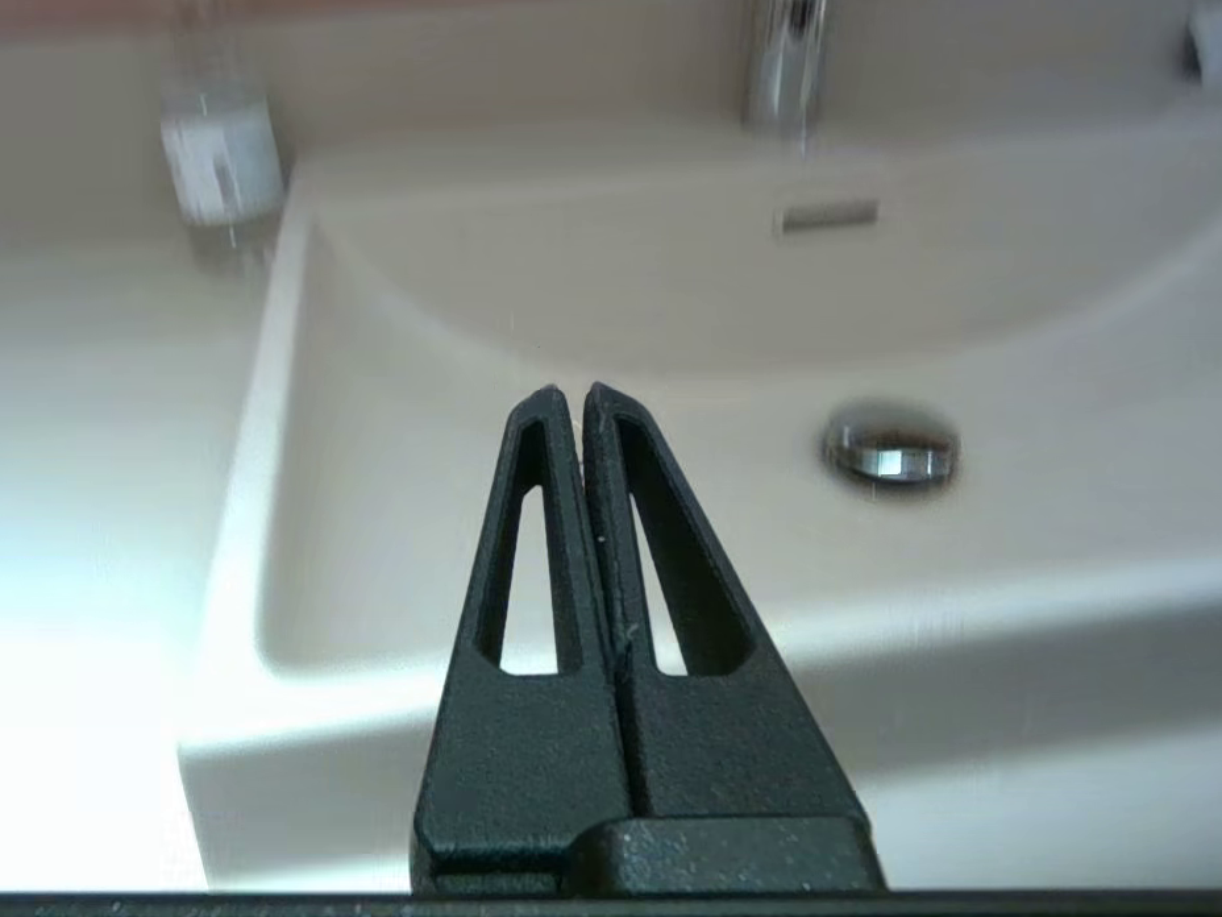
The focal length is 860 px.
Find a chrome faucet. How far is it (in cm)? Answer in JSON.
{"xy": [769, 117], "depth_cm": 54.1}
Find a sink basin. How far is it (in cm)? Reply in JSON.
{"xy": [1056, 629], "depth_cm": 21.3}
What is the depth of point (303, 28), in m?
0.53
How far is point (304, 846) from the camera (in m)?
0.22
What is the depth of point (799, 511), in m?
0.43
